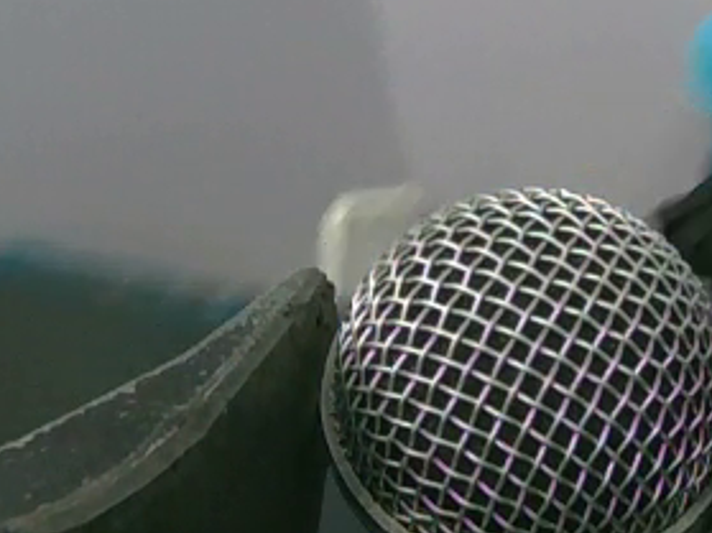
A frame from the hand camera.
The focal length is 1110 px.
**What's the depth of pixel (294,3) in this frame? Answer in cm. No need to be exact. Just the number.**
93

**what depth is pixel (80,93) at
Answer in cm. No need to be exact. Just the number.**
82

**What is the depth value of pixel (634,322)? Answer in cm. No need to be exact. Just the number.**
12

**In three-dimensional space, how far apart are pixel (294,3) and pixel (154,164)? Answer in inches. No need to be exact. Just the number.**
7

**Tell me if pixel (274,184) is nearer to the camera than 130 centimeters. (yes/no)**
Yes

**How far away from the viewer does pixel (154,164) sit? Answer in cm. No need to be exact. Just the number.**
89

